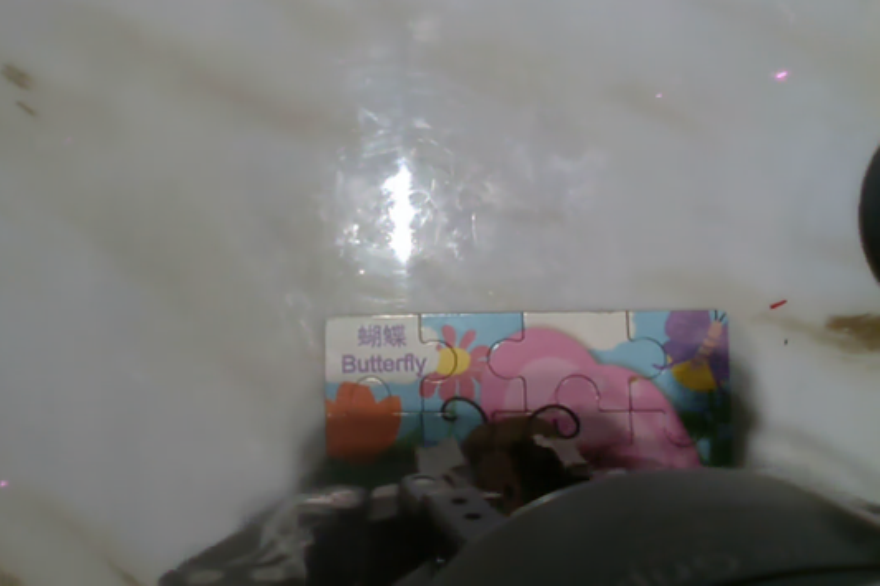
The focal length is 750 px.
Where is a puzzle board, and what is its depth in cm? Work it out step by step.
Pixel: (633, 365)
Endpoints: (325, 393), (730, 388)
Size in the image = √((730 - 325)² + (393 - 388)²) = 405 px
Actual size ≈ 12.1 cm
Depth = focal length · actual size / size in the image = 750 · 12.1 / 405 = 22.4 cm
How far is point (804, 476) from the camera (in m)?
0.224
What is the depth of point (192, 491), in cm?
22.8
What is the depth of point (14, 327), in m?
0.231
